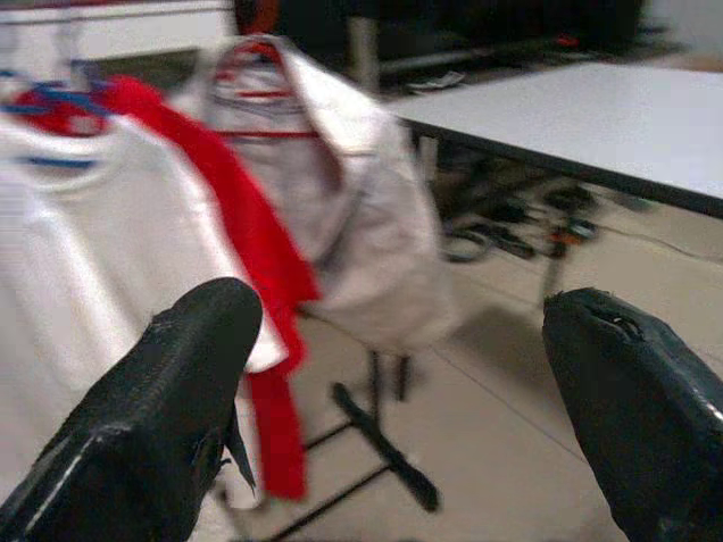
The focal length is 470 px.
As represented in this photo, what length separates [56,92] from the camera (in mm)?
440

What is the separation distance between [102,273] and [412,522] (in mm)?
732

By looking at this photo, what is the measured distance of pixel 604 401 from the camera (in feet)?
0.26

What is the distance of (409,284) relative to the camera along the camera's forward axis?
66.8cm

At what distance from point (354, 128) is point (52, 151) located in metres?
0.29

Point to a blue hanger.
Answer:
(69, 98)

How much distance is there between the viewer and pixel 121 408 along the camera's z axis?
6.1 centimetres

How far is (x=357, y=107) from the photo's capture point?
1.699ft

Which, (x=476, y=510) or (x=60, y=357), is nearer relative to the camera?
(x=60, y=357)

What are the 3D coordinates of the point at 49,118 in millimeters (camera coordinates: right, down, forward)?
(-298, -146, 443)

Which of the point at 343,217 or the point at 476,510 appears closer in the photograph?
the point at 343,217

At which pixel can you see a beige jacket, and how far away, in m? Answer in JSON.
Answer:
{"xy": [362, 215], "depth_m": 0.597}

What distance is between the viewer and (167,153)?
0.42 meters

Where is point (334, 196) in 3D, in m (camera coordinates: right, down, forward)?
(-0.033, -0.094, 0.581)

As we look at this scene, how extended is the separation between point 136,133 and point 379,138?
24.8cm

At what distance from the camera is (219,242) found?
459mm

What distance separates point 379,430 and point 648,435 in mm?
994

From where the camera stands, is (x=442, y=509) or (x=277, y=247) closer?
(x=277, y=247)

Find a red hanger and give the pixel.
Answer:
(259, 50)

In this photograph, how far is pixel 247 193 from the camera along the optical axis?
45.9 centimetres
